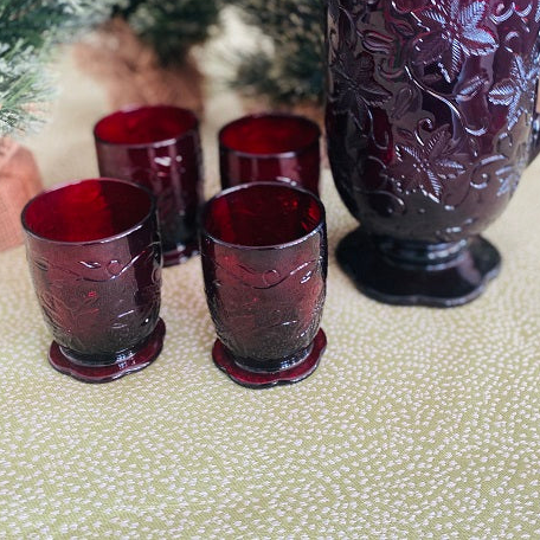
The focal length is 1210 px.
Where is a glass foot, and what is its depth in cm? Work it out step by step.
Location: (417, 274)
Edge pixels: (341, 267), (495, 276)
Size in pixels = √((495 − 341)² + (276 − 267)²) = 154 px
True size ≈ 9.6 cm
Depth = focal length × true size ÷ size in pixels = 1210 × 9.6 ÷ 154 = 75.4 cm
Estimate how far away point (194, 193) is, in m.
0.773
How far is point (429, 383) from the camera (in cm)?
67.0
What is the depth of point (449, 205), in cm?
69.2
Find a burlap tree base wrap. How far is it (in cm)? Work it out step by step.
Location: (137, 70)
Edge pixels: (78, 43), (204, 104)
Size in pixels = √((204 − 78)² + (104 − 43)²) = 140 px
True size ≈ 11.0 cm
Depth = focal length × true size ÷ size in pixels = 1210 × 11.0 ÷ 140 = 95.1 cm
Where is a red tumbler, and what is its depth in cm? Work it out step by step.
Location: (97, 276)
Edge pixels: (85, 181), (111, 378)
Size in pixels = √((111 − 85)² + (378 − 181)²) = 199 px
True size ≈ 10.7 cm
Depth = focal length × true size ÷ size in pixels = 1210 × 10.7 ÷ 199 = 65.1 cm
